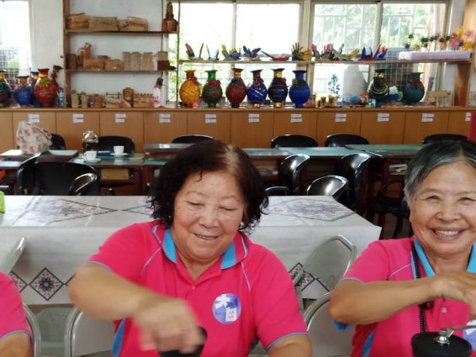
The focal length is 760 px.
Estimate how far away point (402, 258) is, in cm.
164.8
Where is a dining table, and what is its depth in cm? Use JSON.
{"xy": [101, 217], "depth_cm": 283.1}
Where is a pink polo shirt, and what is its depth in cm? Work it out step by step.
Position in the image: (213, 297)
Edges: (89, 261), (301, 315)
Span in pixels = sqrt((301 - 89)**2 + (315 - 261)**2) = 219 px
Physical span ~ 47.6 cm
Depth = focal length * physical span / span in pixels = 760 * 47.6 / 219 = 165.2 cm
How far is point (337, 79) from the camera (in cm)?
641.5
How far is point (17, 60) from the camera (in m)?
6.356
